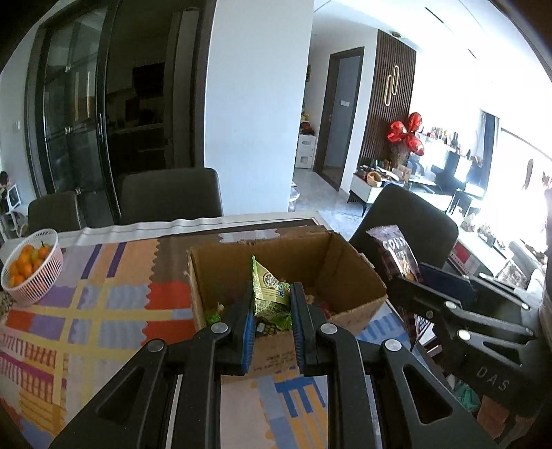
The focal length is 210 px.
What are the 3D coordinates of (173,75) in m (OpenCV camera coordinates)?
(-0.675, -1.074, 1.015)

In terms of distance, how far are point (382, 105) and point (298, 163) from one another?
6.035 ft

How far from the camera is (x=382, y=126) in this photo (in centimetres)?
207.1

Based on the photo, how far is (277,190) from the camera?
4.842ft

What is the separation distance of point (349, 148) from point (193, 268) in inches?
106.21

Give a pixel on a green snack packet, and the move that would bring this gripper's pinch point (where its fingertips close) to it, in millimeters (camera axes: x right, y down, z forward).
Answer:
[269,293], offset (-2, -4, -20)

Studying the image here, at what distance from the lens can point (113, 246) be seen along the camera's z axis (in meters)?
0.46

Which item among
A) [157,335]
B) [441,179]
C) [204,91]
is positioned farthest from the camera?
[441,179]

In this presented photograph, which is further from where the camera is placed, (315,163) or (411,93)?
(315,163)

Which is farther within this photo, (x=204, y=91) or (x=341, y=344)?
(x=204, y=91)

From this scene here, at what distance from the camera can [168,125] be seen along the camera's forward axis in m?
1.23

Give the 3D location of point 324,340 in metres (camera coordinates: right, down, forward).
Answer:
(0.020, 0.040, 0.073)

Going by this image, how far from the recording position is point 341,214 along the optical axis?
91.51 inches

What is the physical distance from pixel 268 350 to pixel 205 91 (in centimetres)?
126.6

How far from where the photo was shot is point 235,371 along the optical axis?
6.5 cm

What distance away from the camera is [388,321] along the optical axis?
36.2cm

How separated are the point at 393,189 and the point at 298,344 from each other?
817mm

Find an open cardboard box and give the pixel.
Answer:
(345, 255)

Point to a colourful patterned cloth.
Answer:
(86, 311)

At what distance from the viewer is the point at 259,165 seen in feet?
4.38
